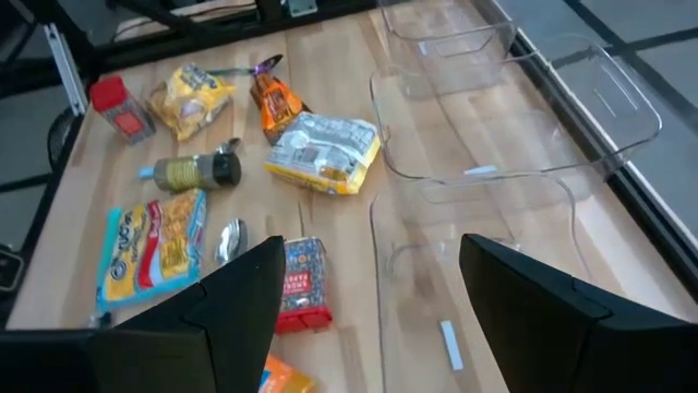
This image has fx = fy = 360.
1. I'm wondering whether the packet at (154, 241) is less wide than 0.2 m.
yes
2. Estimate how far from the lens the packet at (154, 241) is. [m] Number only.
0.401
